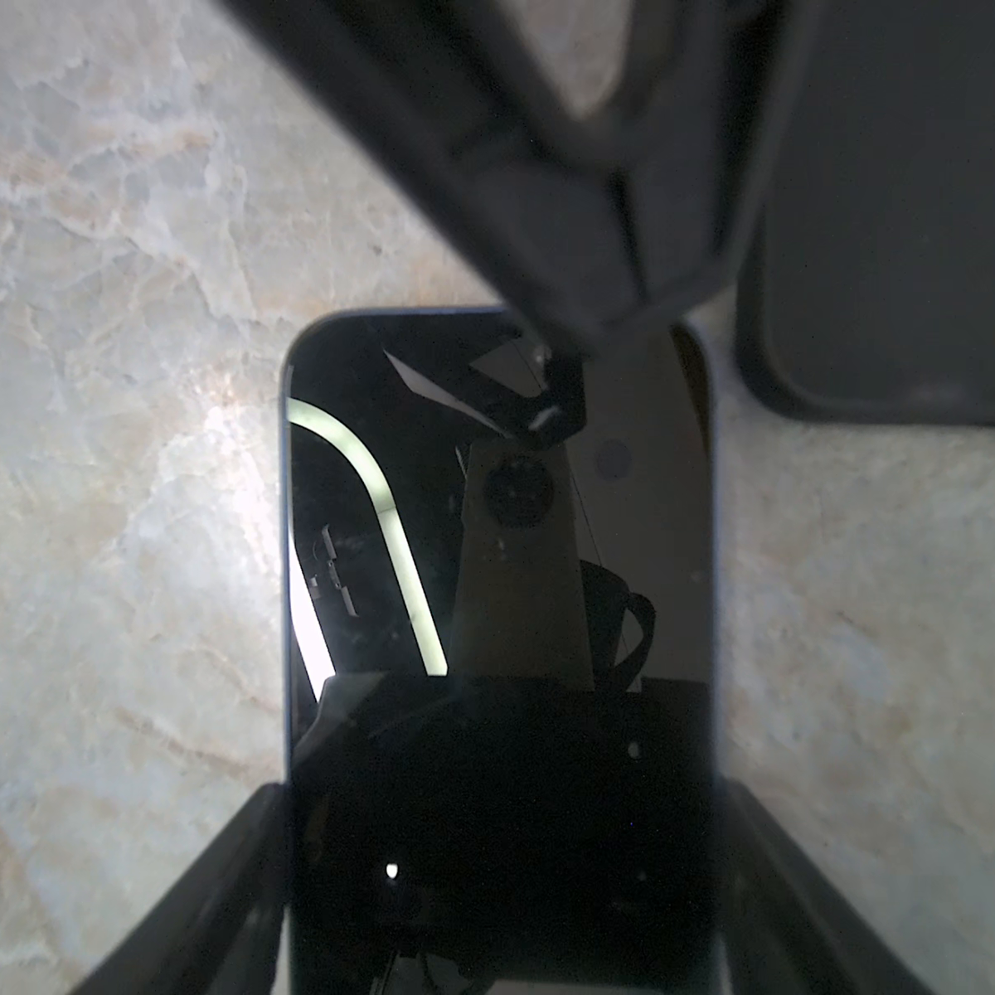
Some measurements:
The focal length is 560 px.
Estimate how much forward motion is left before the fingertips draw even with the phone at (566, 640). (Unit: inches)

About 0.3 inches.

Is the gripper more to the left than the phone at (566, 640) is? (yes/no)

Yes.

